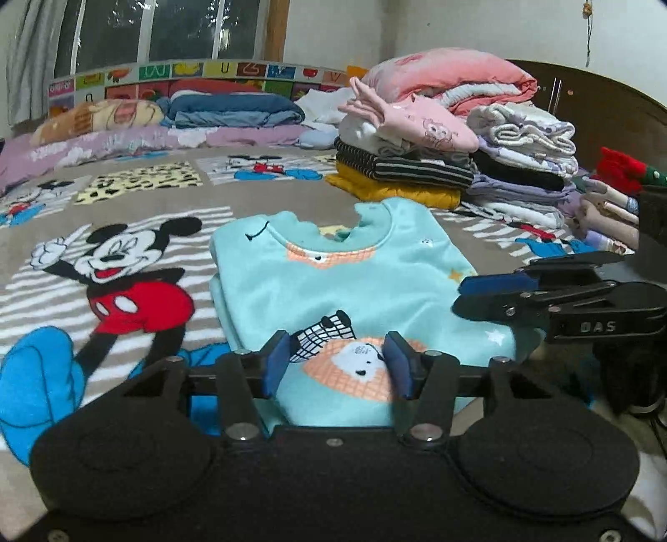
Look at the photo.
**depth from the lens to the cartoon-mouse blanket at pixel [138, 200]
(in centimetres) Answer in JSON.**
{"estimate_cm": 42.3}

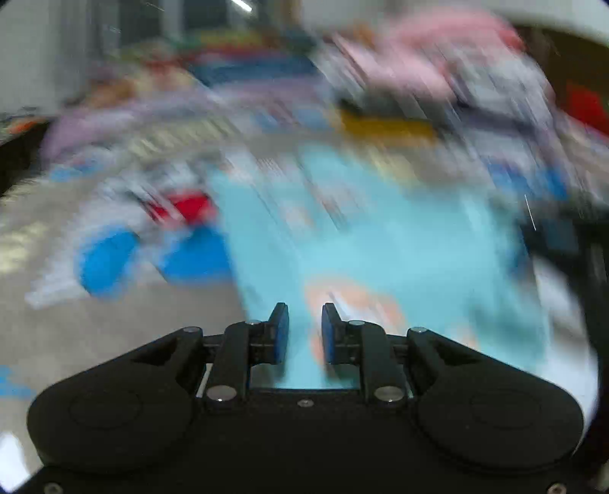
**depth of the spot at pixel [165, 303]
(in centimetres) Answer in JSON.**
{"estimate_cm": 20.9}

